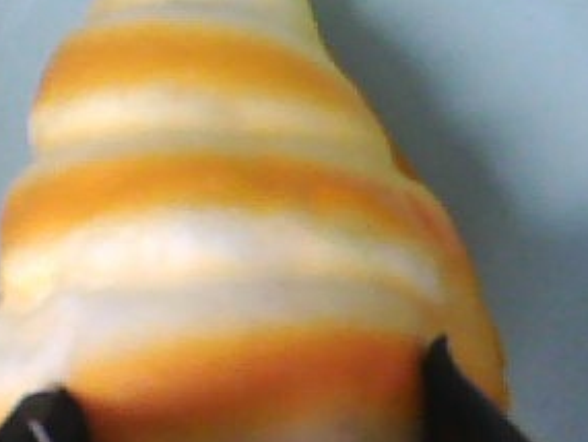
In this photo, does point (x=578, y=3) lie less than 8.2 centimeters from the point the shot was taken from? no
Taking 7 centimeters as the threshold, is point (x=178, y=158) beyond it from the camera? yes
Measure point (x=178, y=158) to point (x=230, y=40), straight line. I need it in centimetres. 2.0 centimeters
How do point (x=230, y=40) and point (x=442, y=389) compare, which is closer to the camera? point (x=442, y=389)
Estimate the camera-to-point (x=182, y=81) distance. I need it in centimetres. 12.1 centimeters
